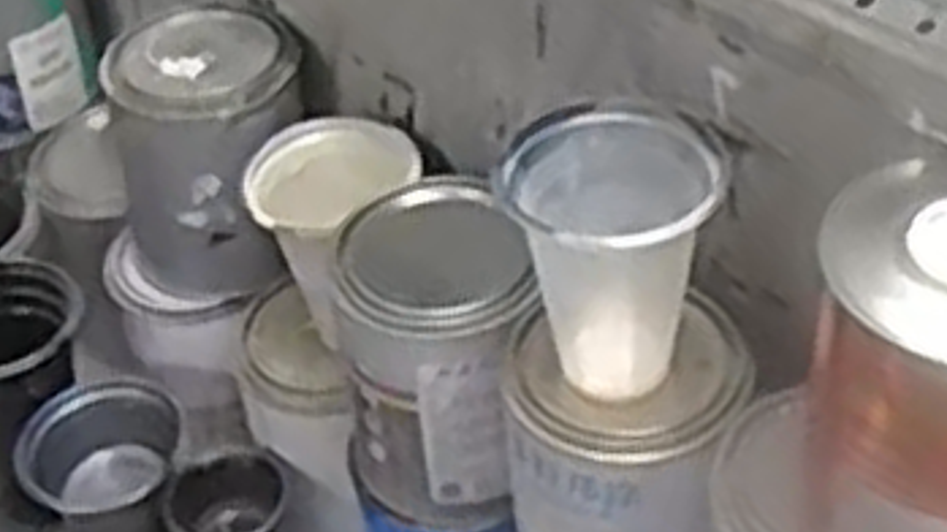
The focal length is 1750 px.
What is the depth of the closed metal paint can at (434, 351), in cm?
84.3
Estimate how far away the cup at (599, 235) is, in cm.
72.0
